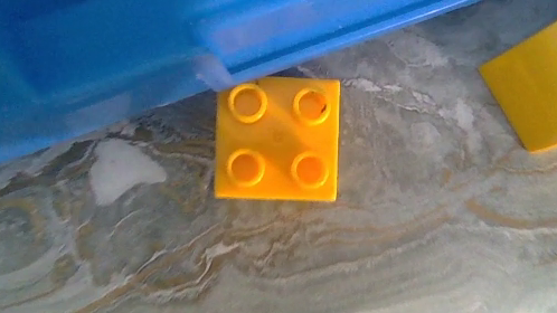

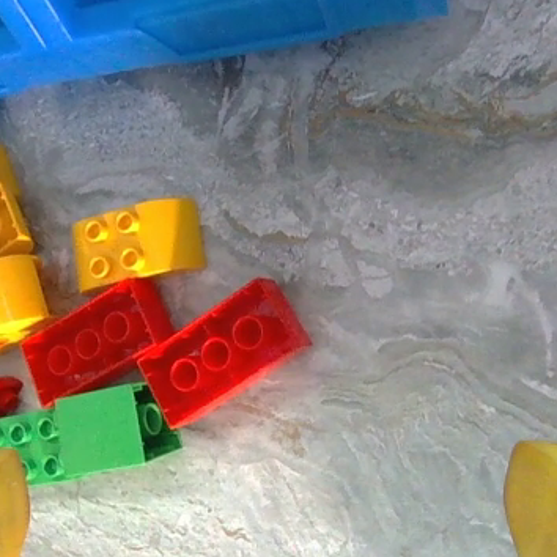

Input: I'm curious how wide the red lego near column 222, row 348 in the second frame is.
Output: 34 millimetres.
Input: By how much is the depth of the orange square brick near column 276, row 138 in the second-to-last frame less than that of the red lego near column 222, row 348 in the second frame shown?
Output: 133 millimetres.
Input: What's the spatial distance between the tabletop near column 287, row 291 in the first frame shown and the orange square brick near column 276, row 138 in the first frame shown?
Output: 49 millimetres.
